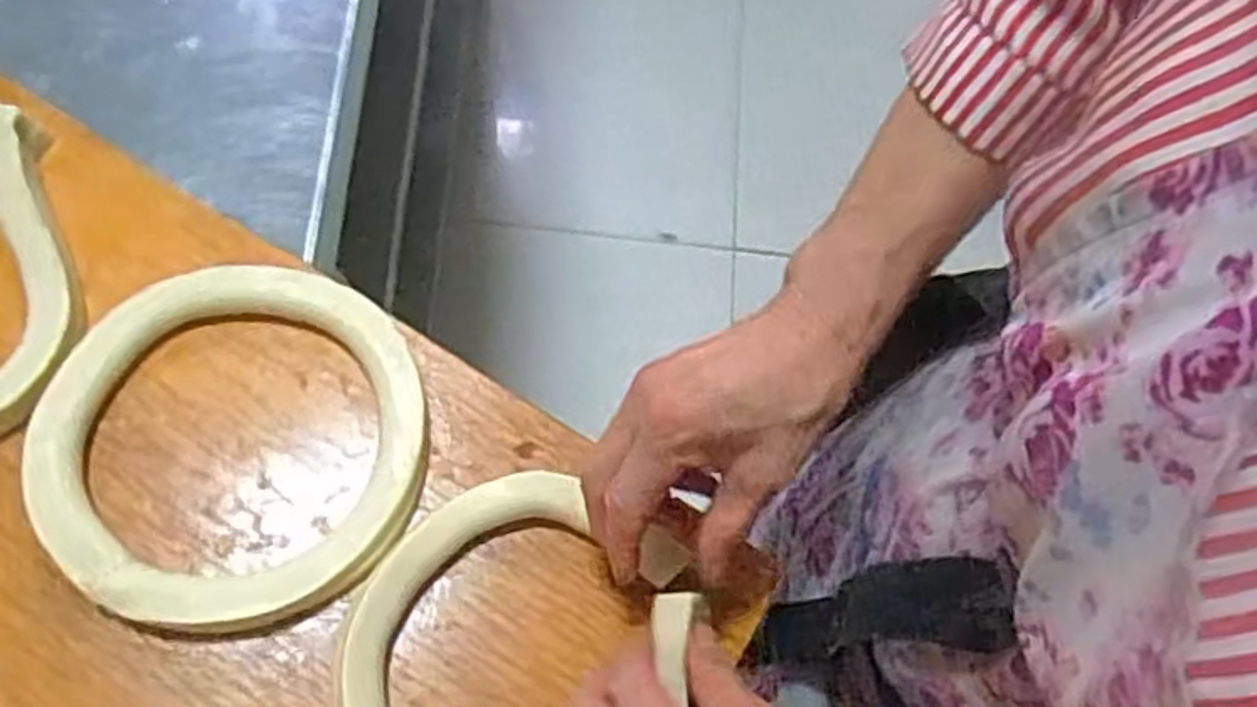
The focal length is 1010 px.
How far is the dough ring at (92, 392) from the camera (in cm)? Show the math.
Opposite edges: (21, 449), (427, 449)
Physical size ≈ 18.9 cm
Size in the image = 427 - 21 = 406 px
Depth = focal length * physical size / size in the image = 1010 * 18.9 / 406 = 47.0 cm
